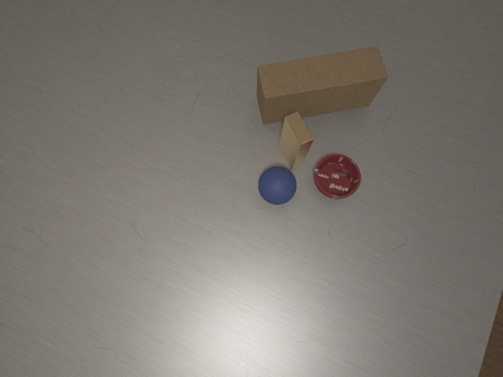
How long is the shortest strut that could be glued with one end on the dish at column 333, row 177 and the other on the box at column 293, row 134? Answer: Approximately 1.5 centimetres
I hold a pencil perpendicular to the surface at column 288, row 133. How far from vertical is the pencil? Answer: Approximately 90°
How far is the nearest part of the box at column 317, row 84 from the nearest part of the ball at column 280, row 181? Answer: Approximately 6.4 centimetres
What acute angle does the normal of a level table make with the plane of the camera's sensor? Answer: Approximately 75°
